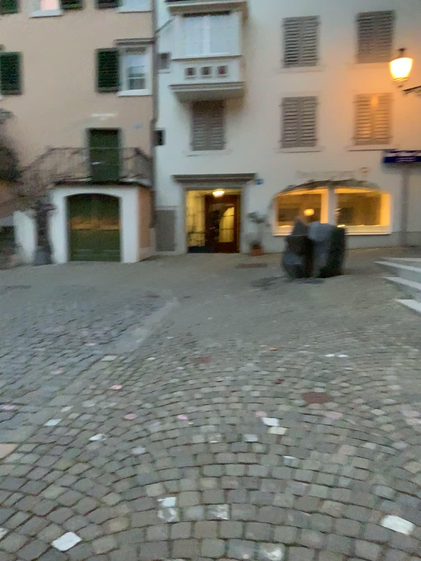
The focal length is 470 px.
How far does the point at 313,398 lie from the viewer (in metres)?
3.15

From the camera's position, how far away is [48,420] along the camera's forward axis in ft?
9.63

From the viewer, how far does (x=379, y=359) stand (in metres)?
3.90

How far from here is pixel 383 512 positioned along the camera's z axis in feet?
6.44

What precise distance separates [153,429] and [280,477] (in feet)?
2.83

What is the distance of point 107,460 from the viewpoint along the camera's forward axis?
2.43m

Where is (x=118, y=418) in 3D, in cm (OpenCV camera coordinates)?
(-57, 91, 293)

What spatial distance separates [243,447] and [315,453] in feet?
1.26

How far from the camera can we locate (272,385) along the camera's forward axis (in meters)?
3.42

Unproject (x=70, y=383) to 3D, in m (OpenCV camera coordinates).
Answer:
(-1.08, 0.84, 3.60)

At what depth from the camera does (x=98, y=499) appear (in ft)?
6.90

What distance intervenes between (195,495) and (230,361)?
6.40ft

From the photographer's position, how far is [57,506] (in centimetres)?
206

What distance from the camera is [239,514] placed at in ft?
6.50

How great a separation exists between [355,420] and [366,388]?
0.56 metres

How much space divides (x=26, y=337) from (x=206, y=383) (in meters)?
2.37

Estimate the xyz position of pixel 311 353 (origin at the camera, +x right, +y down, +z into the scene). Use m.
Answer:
(0.91, 0.70, 4.17)
